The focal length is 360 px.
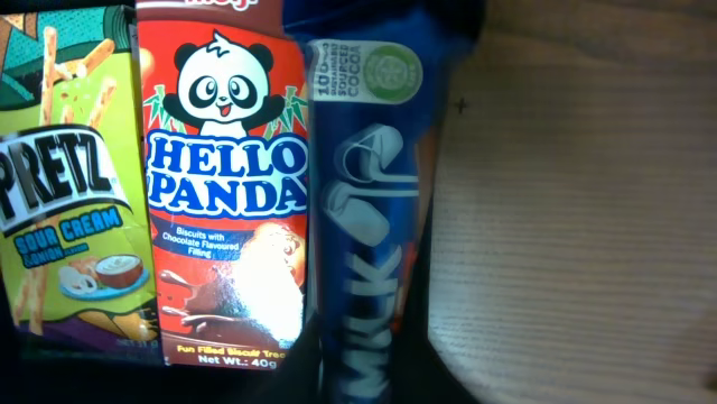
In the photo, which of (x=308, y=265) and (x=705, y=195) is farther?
(x=705, y=195)

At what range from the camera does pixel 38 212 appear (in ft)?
0.478

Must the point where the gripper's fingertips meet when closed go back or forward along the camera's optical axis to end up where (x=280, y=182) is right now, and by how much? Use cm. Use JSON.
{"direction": "forward", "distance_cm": 2.2}

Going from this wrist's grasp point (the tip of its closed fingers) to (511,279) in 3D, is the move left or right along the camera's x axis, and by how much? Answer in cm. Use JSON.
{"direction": "right", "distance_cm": 7.2}

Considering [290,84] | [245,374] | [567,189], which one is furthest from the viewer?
[567,189]

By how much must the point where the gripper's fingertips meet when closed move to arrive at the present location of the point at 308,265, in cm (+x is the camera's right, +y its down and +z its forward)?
(-1.5, -1.3, 2.7)

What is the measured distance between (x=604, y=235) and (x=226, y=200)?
158mm

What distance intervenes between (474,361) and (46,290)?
19.6 cm

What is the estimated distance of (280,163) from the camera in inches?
4.56

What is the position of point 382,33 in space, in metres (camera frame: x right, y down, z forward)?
(0.005, -0.032, 0.068)

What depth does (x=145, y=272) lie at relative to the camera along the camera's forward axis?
0.478 feet

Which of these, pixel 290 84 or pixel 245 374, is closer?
pixel 290 84

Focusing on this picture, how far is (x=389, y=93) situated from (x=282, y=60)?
5.7 centimetres

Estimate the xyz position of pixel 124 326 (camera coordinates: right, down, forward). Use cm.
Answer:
(-9.7, 5.3, 15.2)

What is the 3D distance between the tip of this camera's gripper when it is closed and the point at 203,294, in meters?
0.063

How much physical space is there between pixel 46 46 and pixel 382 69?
0.443 ft

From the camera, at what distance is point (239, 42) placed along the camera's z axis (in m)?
0.113

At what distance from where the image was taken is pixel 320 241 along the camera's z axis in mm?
77

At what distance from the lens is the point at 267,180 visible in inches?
4.61

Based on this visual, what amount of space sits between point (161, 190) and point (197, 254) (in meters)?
0.025

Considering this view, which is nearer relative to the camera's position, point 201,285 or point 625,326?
point 201,285

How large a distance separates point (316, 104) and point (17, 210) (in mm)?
151

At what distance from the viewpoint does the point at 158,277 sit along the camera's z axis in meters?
0.129

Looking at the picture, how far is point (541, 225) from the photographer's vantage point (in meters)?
0.161

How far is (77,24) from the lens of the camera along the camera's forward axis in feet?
0.415

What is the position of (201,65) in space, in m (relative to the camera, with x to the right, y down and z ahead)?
(-0.049, -0.043, 0.115)

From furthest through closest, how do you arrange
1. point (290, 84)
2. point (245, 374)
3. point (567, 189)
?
1. point (567, 189)
2. point (245, 374)
3. point (290, 84)
